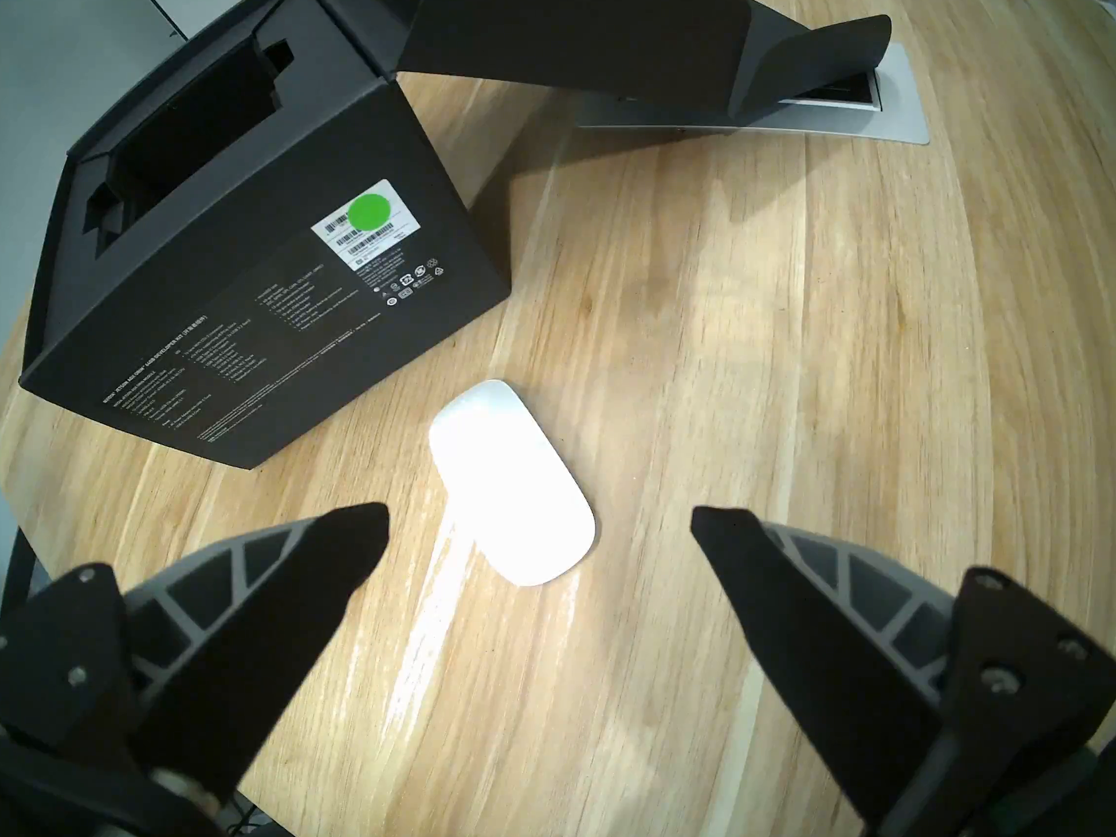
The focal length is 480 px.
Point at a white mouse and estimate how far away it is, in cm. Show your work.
Location: (515, 494)
Edge pixels: (451, 401), (564, 572)
Span in pixels = sqrt((564 - 451)**2 + (572 - 401)**2) = 205 px
Real span ~ 11.2 cm
Distance = focal length * real span / span in pixels = 480 * 11.2 / 205 = 26.2 cm
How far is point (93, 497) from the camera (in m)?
0.34
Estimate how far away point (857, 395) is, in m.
0.23
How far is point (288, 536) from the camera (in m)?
0.08
